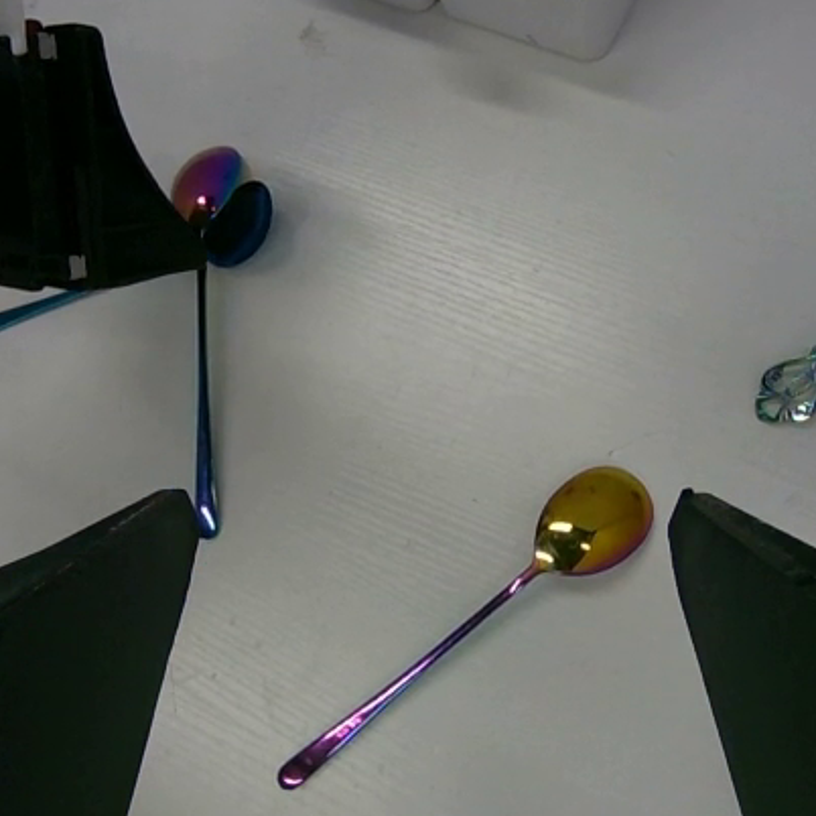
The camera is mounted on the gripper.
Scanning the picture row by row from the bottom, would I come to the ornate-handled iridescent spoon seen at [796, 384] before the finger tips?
No.

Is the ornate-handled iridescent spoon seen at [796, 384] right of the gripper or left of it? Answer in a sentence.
Relative to my fingers, the ornate-handled iridescent spoon seen at [796, 384] is on my right.

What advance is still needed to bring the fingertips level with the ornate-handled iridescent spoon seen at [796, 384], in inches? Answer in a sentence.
Along the gripper's pointing direction, the ornate-handled iridescent spoon seen at [796, 384] lies ahead of the fingertips by 5.4 inches.

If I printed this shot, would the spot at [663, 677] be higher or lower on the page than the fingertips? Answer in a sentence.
The spot at [663, 677] is lower in the shot.

